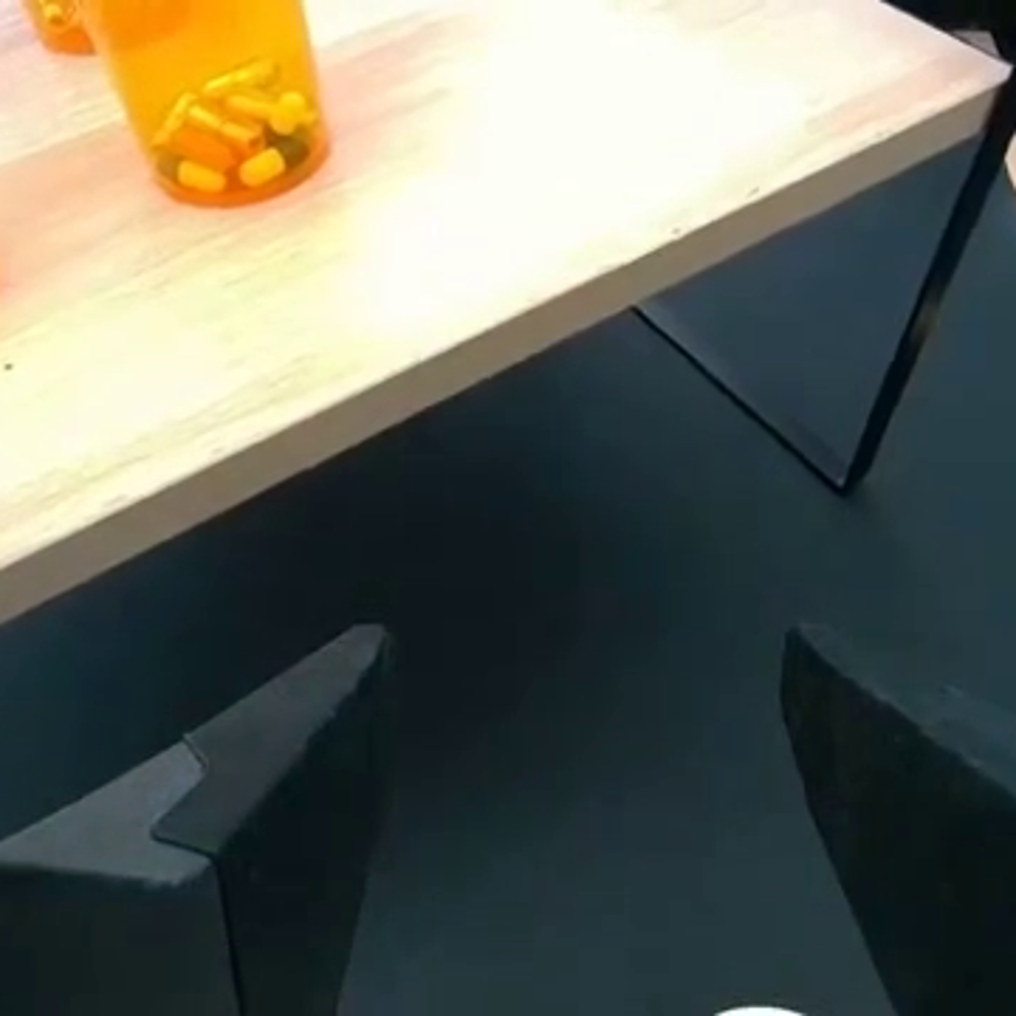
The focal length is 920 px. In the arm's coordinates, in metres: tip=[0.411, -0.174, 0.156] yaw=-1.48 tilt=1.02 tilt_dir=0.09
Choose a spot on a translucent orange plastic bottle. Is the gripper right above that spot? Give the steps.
Translucent orange plastic bottle: at (210, 57)
Where the gripper would land: (539, 973)
Gap right in the picture ~ -0.063 m
Gap up in the picture ~ 0.119 m
Picture right, in the arm's axes = (cos(yaw), sin(yaw)) = (cos(-1.48), sin(-1.48)) = (0.091, -0.996)
Picture up, in the arm's axes = (-sin(yaw), cos(yaw)) = (0.996, 0.091)
Move = gap right * picture right + gap up * picture up = -0.063 * (0.091, -0.996) + 0.119 * (0.996, 0.091) = (0.113, 0.074) m
Goal = tip + move = (0.411, -0.174) + (0.113, 0.074) = (0.524, -0.100) m
Distance to move = sqrt(0.113**2 + 0.074**2) = 0.135 m
Lined up (within 0.02 m)? 0.135 >= 0.02, so no
